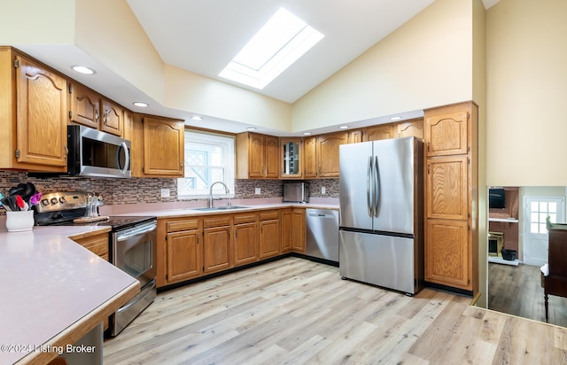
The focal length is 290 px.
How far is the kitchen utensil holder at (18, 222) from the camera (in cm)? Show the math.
Opposite edges: (5, 221), (34, 221)
Real size ≈ 19.2 cm
Size in the image = 34 − 5 = 29 px
Depth = focal length × real size ÷ size in the image = 290 × 19.2 ÷ 29 = 192.0 cm
